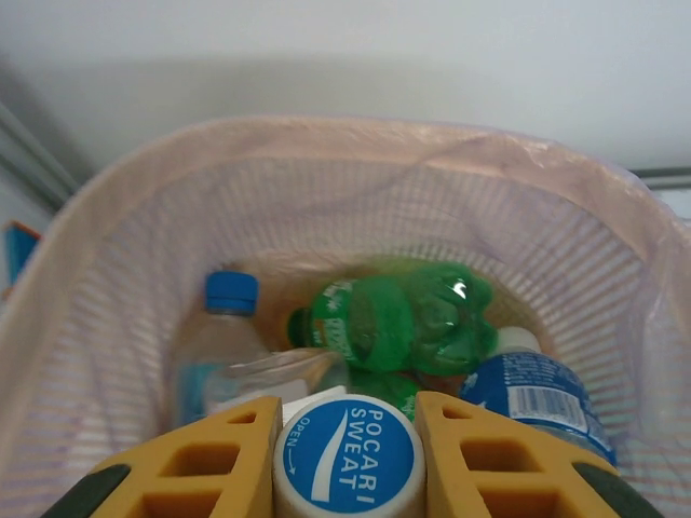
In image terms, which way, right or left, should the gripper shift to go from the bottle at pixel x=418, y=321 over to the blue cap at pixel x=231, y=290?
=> left
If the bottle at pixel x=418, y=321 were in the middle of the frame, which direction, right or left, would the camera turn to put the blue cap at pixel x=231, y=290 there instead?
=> left
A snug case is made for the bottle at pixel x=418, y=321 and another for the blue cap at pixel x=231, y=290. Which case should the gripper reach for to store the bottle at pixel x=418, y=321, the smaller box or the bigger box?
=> the bigger box
